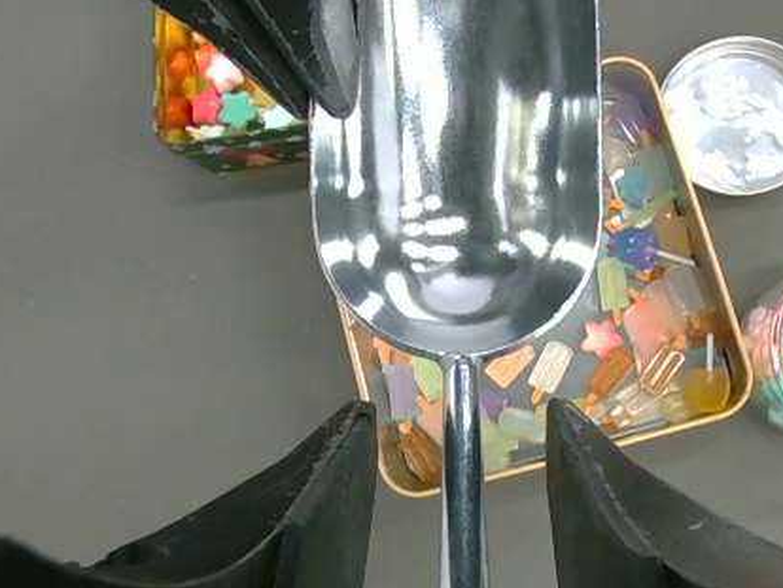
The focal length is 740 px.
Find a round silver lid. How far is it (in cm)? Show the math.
Location: (746, 114)
Opposite edges: (720, 37), (777, 188)
Span in the image = √((777 - 720)² + (188 - 37)²) = 161 px
Actual span ≈ 8.8 cm
Distance = focal length · actual span / span in the image = 740 · 8.8 / 161 = 40.4 cm
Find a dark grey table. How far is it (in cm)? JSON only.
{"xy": [65, 356], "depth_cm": 46.0}
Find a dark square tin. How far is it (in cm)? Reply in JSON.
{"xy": [244, 154], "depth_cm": 42.2}
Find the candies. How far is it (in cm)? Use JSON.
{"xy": [655, 328], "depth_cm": 38.8}
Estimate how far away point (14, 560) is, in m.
0.04
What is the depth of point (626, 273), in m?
0.40
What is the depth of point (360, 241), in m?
0.15
